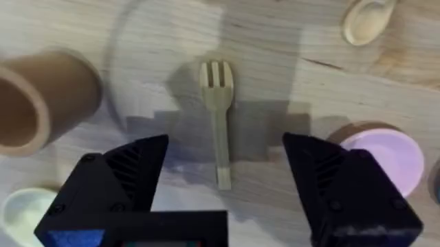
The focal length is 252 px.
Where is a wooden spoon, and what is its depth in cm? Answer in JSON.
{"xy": [368, 20], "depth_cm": 17.2}
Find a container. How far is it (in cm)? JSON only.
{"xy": [41, 103], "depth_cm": 14.5}
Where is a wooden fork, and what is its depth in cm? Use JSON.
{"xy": [218, 113], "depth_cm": 19.6}
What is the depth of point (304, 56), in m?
0.18
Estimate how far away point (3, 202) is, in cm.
24.7
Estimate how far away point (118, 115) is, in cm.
20.8
